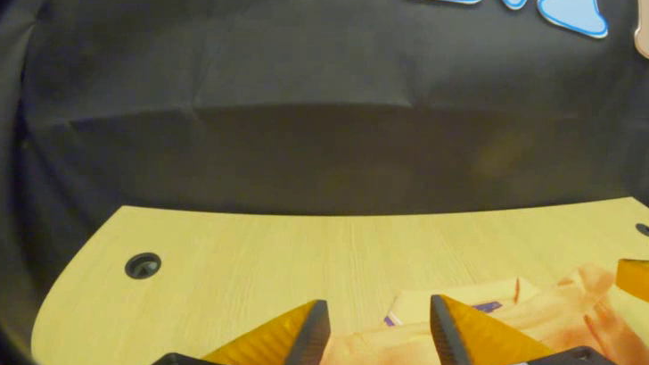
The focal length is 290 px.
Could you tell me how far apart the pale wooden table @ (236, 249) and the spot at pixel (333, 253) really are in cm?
Somewhere around 12.9 cm.

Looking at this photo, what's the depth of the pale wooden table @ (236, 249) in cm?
The pale wooden table @ (236, 249) sits about 35.9 cm away.

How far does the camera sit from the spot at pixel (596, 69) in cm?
Depth: 27.8 cm.

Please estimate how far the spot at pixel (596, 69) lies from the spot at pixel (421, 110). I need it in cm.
Around 35.2 cm, point to point.

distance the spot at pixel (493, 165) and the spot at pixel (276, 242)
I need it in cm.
Close to 34.4 cm.

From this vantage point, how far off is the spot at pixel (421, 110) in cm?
35.4 cm, roughly.

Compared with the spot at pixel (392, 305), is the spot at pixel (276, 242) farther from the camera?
Yes.

